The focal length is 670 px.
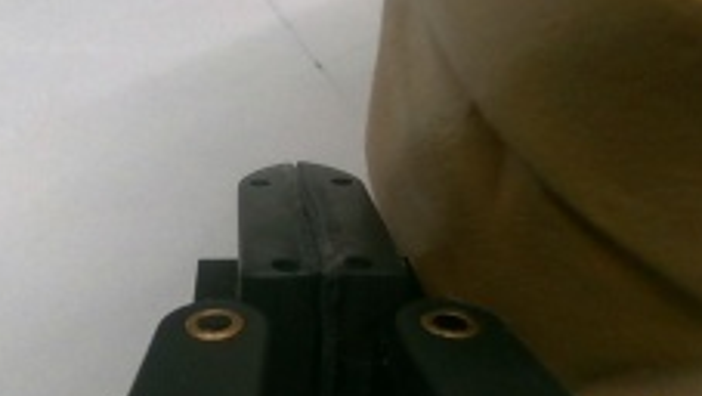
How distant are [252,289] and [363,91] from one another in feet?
0.200

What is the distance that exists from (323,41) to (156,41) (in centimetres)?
3.5

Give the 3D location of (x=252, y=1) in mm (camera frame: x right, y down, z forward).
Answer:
(-21, -41, 144)

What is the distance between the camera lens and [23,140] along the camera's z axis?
0.413 ft

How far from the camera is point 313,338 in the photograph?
0.083m

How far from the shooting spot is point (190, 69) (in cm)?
13.5

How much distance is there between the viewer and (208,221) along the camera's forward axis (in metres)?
0.117

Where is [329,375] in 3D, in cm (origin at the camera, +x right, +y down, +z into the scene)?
(-0.3, 2.2, 8.3)

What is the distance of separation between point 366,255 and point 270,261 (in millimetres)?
12

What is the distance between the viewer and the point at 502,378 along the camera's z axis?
0.067 meters

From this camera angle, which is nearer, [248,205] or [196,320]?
[196,320]

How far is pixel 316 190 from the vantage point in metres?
0.104

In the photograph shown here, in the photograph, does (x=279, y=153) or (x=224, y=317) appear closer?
(x=224, y=317)

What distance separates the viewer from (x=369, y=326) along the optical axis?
8.3cm

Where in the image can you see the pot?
(660, 128)

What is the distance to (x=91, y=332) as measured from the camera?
0.346ft
